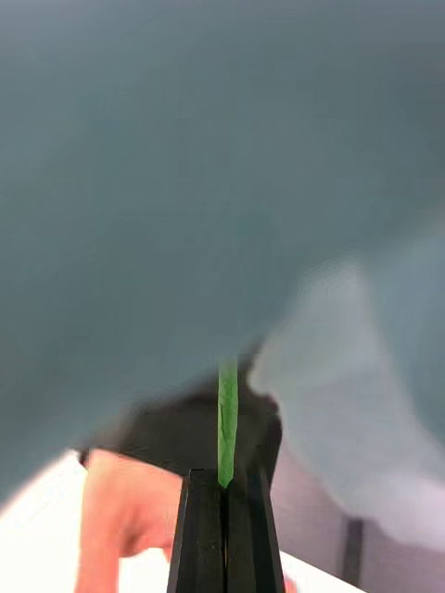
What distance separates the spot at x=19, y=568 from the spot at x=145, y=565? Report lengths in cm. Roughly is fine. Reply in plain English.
I'd say 14 centimetres.
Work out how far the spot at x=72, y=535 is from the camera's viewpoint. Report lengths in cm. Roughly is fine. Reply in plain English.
About 46 centimetres from the camera.
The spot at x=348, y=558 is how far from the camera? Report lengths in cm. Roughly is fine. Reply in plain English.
44 centimetres from the camera.
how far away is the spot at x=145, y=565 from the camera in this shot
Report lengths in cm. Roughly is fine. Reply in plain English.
About 43 centimetres from the camera.
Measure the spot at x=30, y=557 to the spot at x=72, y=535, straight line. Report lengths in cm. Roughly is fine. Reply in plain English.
Just about 5 centimetres.
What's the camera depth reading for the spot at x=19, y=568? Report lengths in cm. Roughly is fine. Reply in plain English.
Roughly 42 centimetres.
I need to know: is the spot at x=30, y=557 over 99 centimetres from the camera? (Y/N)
N
